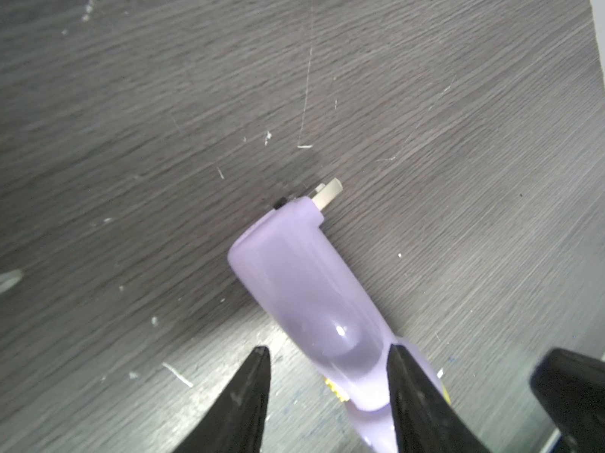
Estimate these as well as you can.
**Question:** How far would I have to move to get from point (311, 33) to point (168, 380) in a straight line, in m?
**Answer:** It comes to 0.16 m.

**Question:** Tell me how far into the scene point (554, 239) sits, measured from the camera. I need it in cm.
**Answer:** About 20 cm from the camera.

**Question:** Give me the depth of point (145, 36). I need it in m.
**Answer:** Roughly 0.10 m from the viewpoint.

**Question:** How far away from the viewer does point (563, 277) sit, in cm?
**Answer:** Close to 21 cm.

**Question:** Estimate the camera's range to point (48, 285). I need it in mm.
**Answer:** Roughly 99 mm from the viewpoint.

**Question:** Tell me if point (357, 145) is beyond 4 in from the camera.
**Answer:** Yes

